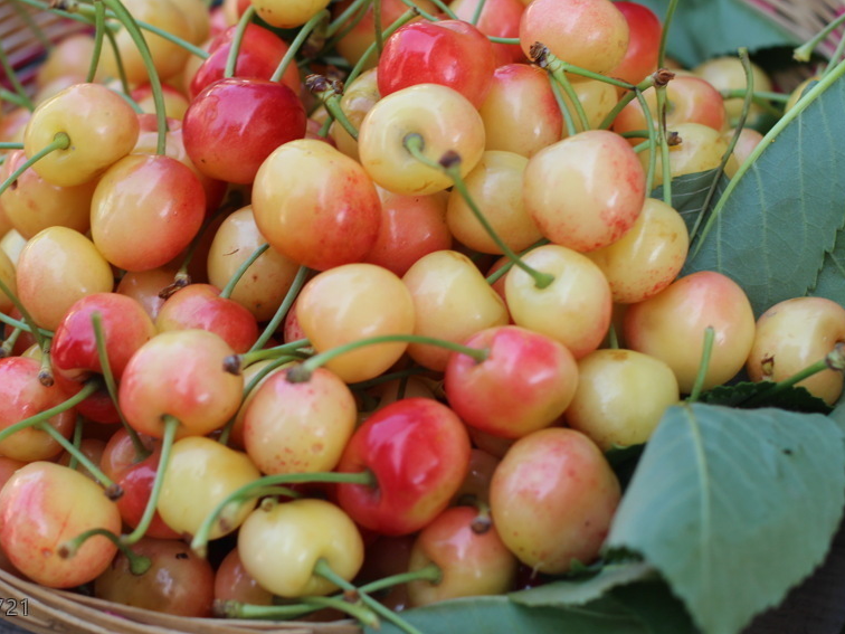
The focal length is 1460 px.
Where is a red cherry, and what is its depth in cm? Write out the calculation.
Position in the image: (405, 465)
Opposite edges: (359, 524), (447, 407)
Size in the image = √((447 − 359)² + (524 − 407)²) = 146 px
Real size ≈ 2.1 cm
Depth = focal length × real size / size in the image = 1460 × 2.1 / 146 = 21.0 cm
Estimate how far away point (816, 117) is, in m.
0.24
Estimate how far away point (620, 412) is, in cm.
21.7
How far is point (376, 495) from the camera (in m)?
0.21
